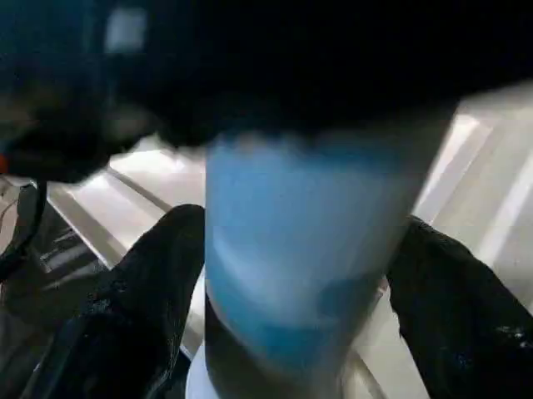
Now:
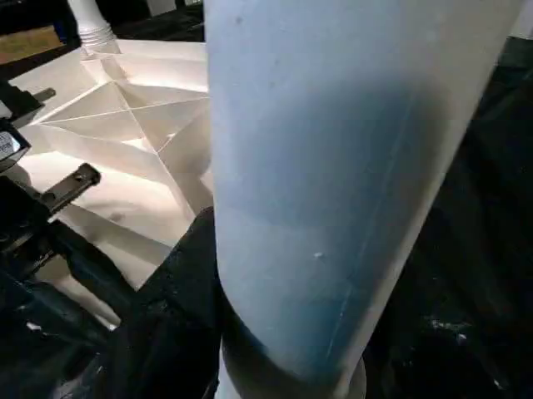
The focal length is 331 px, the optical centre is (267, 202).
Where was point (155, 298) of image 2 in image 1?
on the gripper
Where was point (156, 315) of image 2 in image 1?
on the gripper
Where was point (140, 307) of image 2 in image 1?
on the gripper
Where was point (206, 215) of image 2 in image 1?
on the gripper
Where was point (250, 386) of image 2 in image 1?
on the gripper
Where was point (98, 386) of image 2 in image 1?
on the gripper
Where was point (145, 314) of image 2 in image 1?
on the gripper
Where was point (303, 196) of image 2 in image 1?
out of view
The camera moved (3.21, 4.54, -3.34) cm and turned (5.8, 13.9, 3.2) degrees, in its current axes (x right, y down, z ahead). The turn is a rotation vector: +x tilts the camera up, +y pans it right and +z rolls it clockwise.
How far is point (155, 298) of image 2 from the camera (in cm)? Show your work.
In image 1: it moves with the camera, so can't triangulate
Estimated depth ≈ 6.5 cm
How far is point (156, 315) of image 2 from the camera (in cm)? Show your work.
In image 1: it moves with the camera, so can't triangulate
Estimated depth ≈ 6.1 cm
